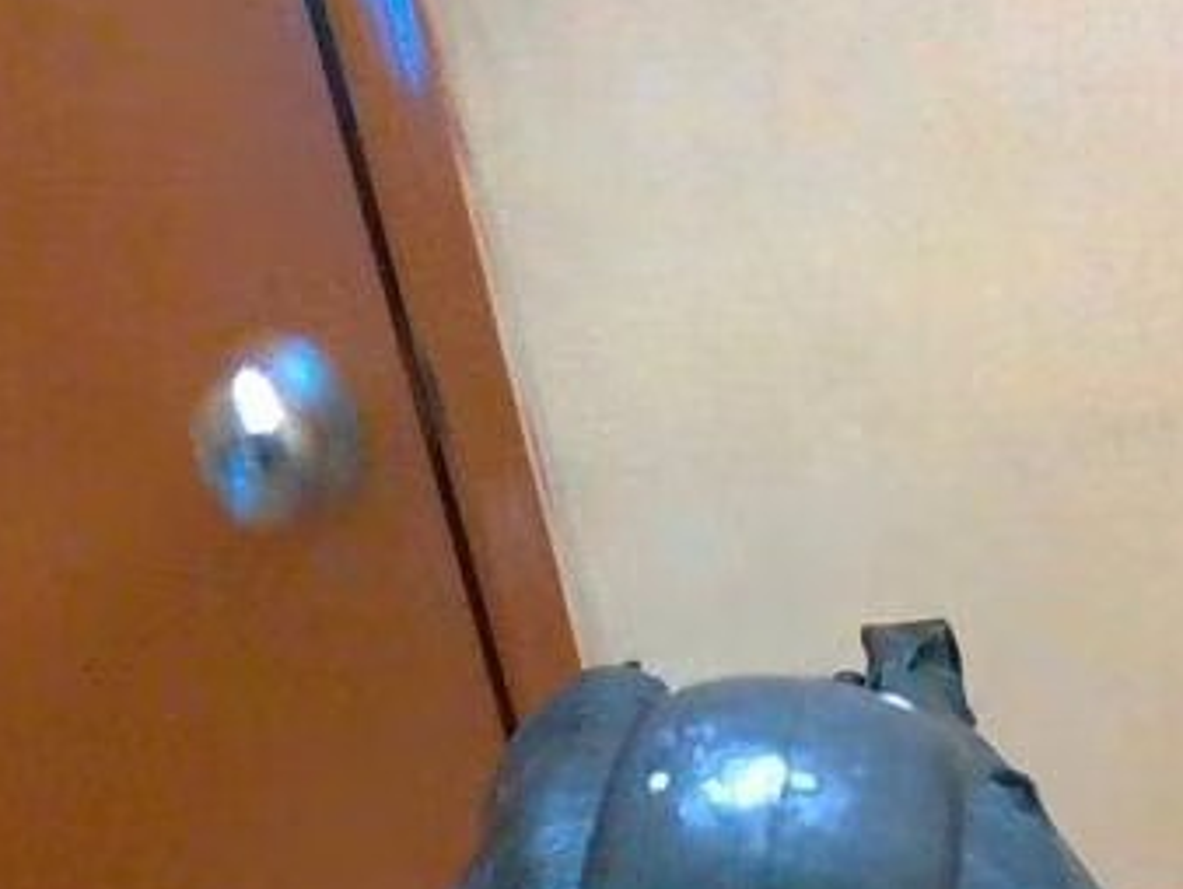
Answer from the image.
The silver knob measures 6.4 cm across.
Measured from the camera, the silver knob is 56.3 cm away.
